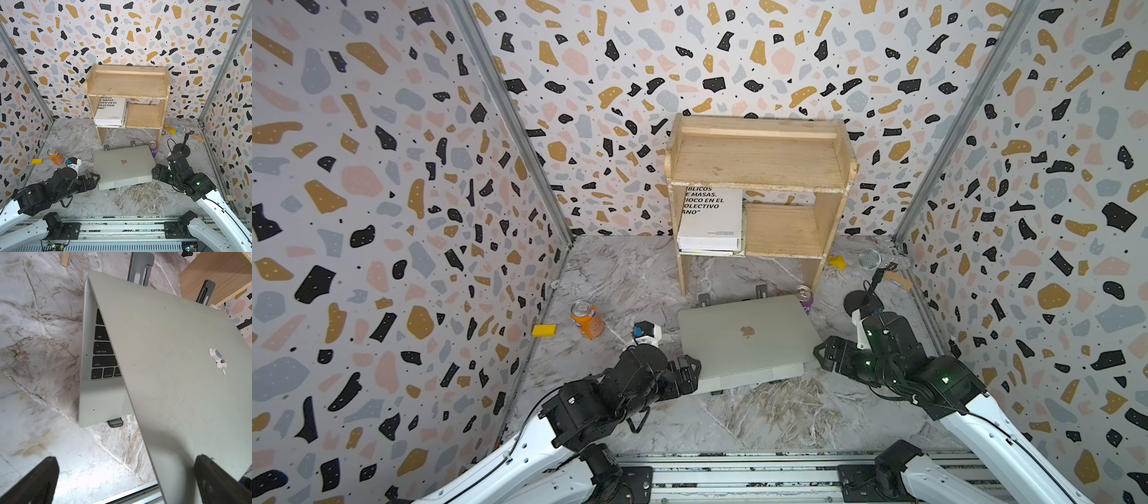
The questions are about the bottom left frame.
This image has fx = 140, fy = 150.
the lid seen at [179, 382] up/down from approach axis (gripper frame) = 3.0 centimetres up
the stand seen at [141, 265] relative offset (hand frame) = 1.7 centimetres to the right, then 13.0 centimetres up, then 14.9 centimetres forward
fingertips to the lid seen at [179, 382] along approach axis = 5.3 centimetres
